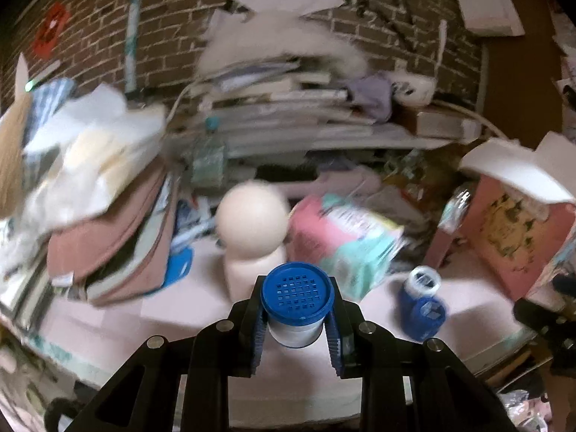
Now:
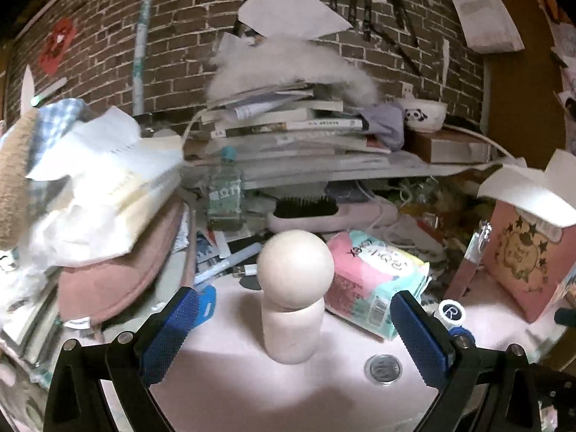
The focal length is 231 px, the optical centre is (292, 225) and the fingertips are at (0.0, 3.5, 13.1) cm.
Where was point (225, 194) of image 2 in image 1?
[207, 161]
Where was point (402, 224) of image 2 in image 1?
[384, 194]
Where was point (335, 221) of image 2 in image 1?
[314, 187]
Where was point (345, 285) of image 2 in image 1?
[310, 245]
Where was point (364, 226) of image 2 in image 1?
[344, 194]
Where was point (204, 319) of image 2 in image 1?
[179, 277]
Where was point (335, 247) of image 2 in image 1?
[304, 207]
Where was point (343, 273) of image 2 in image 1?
[308, 233]
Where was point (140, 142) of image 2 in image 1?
[126, 114]
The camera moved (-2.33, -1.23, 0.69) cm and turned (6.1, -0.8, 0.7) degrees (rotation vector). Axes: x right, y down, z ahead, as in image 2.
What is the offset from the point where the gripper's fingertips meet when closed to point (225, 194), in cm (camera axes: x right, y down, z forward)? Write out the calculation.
In image 1: (207, 161)
Lens distortion: too large to triangulate
Depth ~ 29.4 cm
Right of the camera ~ -8.9 cm
Down from the camera ~ -4.1 cm
Offset = (right, down, depth) - fingertips = (-8.9, -4.1, 29.4) - (0.0, 3.5, 13.1) = (-8.9, -7.6, 16.3) cm
Between the fingers? no
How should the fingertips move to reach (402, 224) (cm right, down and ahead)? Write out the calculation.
In image 1: (384, 194)
Lens distortion: too large to triangulate
Depth ~ 31.8 cm
Right of the camera ~ 16.5 cm
Down from the camera ~ 0.0 cm
Offset = (right, down, depth) - fingertips = (16.5, 0.0, 31.8) - (0.0, 3.5, 13.1) = (16.5, -3.5, 18.7) cm
Between the fingers? no
